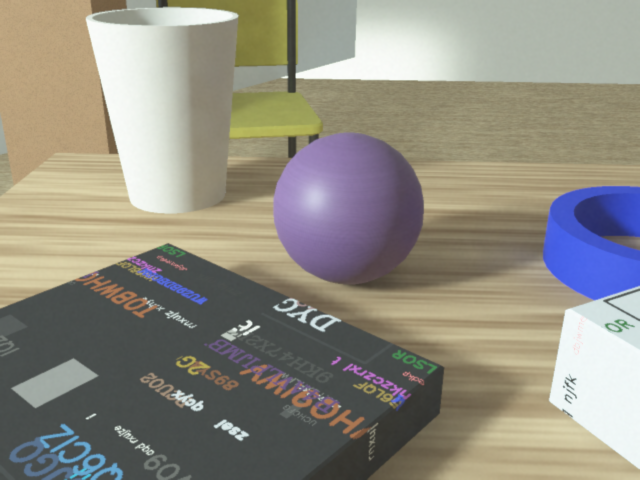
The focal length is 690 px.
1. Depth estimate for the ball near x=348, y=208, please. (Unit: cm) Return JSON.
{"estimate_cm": 27.4}
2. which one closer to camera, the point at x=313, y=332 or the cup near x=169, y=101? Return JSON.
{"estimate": "point at x=313, y=332"}
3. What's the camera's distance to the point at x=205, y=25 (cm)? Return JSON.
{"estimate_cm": 34.4}
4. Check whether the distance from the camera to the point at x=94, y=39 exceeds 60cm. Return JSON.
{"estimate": false}
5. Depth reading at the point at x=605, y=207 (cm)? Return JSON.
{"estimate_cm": 35.8}
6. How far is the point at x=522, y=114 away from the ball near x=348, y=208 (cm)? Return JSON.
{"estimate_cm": 377.9}
